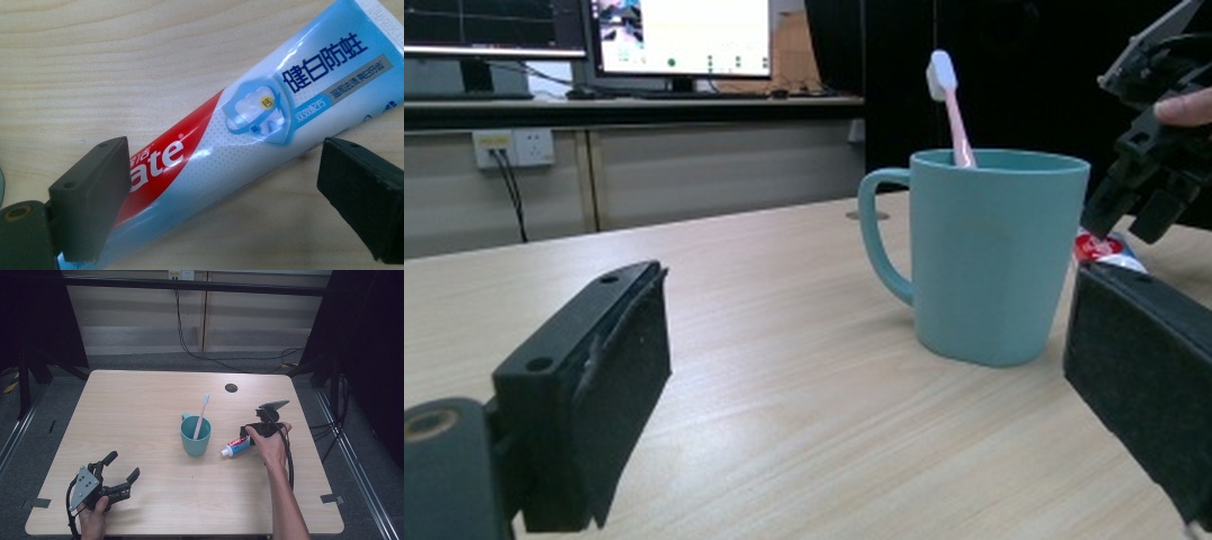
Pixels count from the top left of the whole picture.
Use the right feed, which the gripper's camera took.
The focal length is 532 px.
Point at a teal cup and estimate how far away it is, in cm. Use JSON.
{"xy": [991, 258], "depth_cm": 24.6}
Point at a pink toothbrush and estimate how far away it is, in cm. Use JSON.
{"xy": [949, 101], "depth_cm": 31.7}
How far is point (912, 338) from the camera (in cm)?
30.0
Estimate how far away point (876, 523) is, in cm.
17.2
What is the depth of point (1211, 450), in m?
0.064
